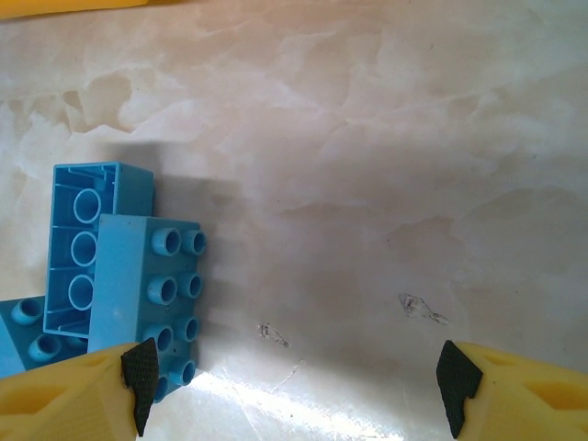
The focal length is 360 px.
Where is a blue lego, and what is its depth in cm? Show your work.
Pixel: (148, 284)
Edges: (93, 304), (193, 312)
Apparent span = √((193 - 93)² + (312 - 304)²) = 100 px
Real span ≈ 3.5 cm
Distance from the camera = focal length · real span / apparent span = 360 · 3.5 / 100 = 12.6 cm
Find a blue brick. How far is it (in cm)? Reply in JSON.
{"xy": [21, 323], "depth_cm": 13.4}
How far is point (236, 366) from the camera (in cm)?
13.6
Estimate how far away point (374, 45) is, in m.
0.13
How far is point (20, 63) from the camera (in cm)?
18.1
